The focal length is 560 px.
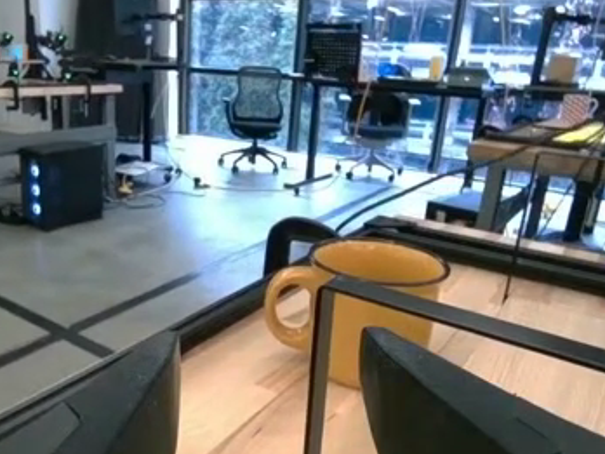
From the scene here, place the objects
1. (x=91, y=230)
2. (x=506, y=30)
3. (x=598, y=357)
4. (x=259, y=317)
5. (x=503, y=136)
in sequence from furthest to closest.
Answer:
(x=506, y=30) → (x=91, y=230) → (x=503, y=136) → (x=259, y=317) → (x=598, y=357)

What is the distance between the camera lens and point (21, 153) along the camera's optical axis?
2.84 meters

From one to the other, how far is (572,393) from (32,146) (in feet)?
9.63

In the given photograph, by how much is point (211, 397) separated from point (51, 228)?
2867mm

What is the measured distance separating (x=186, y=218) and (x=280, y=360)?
116.55 inches

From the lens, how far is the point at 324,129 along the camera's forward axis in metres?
4.29

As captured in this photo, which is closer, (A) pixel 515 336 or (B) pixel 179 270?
(A) pixel 515 336

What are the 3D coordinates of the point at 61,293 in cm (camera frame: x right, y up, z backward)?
(-101.2, -27.7, -223.8)

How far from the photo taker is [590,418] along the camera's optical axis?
1.440ft

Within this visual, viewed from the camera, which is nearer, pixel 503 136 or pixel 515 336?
pixel 515 336

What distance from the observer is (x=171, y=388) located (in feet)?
0.29

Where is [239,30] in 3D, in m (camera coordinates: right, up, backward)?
(-0.537, 1.611, -4.681)

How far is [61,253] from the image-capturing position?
267.4cm

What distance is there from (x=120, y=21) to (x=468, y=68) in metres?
2.20

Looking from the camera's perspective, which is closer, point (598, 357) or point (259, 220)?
point (598, 357)

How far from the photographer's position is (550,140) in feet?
6.19

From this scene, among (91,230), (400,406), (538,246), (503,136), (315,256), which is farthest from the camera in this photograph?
(91,230)

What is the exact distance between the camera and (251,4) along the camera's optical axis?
4.61 m

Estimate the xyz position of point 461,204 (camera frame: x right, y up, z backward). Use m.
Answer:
(0.617, 0.085, -2.361)

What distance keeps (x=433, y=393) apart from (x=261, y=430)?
33.2 cm

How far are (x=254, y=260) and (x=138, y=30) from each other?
75.43 inches

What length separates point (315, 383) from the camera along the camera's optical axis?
200 mm

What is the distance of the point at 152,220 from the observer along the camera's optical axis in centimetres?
327.2
